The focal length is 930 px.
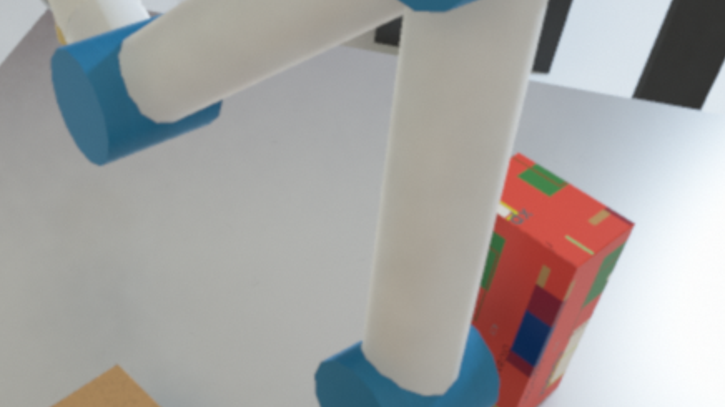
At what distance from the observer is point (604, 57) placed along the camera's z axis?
2282 millimetres

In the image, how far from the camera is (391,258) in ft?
1.64

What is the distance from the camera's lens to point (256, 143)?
0.93m

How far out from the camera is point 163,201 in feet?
2.79

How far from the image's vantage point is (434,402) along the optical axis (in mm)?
557

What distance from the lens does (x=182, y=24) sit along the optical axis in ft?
1.68

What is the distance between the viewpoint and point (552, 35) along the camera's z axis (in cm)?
213.9

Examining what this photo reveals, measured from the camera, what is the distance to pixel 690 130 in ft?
3.36
